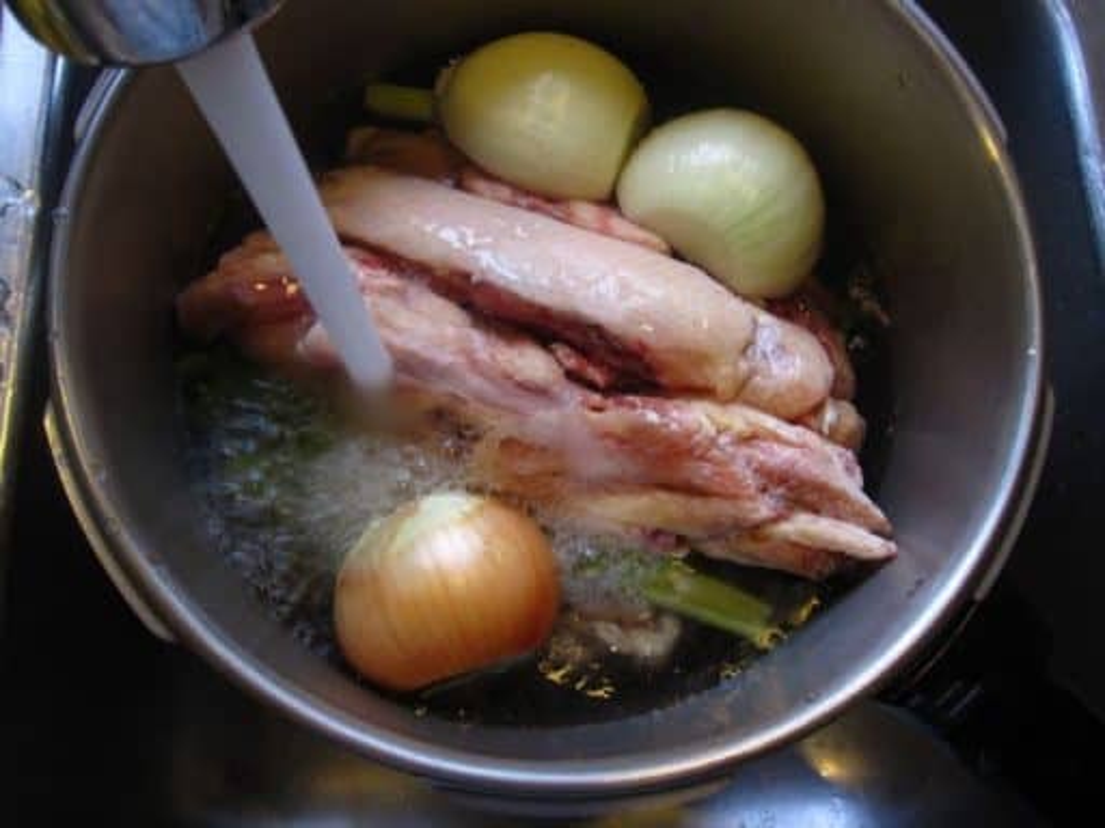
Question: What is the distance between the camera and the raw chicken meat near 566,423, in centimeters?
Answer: 55.1 cm

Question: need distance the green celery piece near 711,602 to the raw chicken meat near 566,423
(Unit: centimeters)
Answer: 7.9 cm

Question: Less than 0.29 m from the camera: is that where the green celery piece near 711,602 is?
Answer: no

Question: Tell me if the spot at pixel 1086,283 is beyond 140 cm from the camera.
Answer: no

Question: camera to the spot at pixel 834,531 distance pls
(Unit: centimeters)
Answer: 55.0 cm

